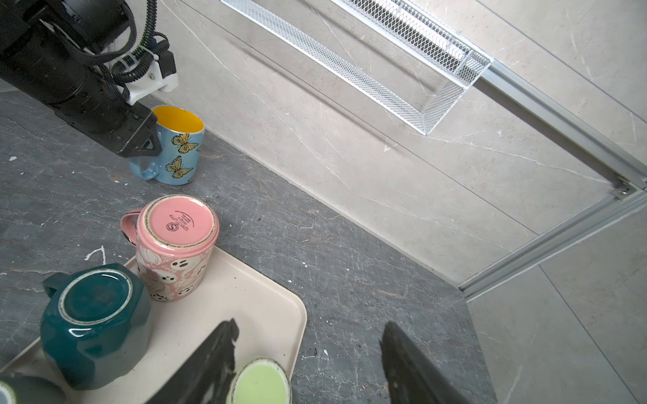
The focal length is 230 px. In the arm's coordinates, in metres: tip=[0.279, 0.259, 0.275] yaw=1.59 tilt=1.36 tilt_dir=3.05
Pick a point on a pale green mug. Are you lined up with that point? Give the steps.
Pale green mug: at (260, 381)
Going straight down, the gripper lands: below the image
Gap right in the image ≈ 0.031 m
Gap up in the image ≈ 0.022 m
Image right, in the arm's axes = (cos(yaw), sin(yaw)) = (cos(1.59), sin(1.59)) = (-0.019, 1.000)
Image up, in the arm's axes = (-sin(yaw), cos(yaw)) = (-1.000, -0.019)
Move = gap right * image right + gap up * image up = 0.031 * (-0.019, 1.000) + 0.022 * (-1.000, -0.019) = (-0.023, 0.031) m
Target = tip + move = (0.279, 0.259) + (-0.023, 0.031) = (0.256, 0.290) m
Distance to move = sqrt((-0.023)^2 + 0.031^2) = 0.039 m
Lined up (within 0.02 m)? 0.039 >= 0.02, so no
